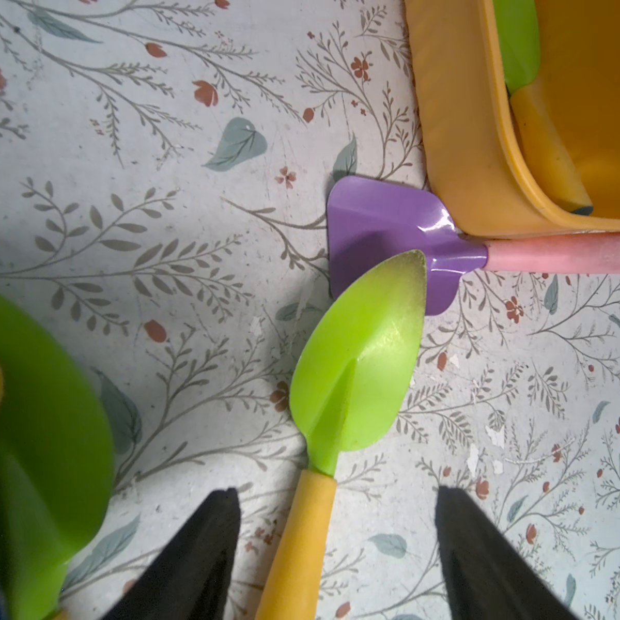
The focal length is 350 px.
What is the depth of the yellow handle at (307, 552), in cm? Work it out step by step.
Actual span ≈ 1.9 cm
Edges: (280, 544), (324, 557)
Span in the image = sqrt((324 - 280)^2 + (557 - 544)^2) = 46 px
Distance = focal length * actual span / span in the image = 350 * 1.9 / 46 = 14.5 cm
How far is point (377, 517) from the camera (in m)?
0.179
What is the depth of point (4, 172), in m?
0.123
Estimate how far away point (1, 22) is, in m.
0.127
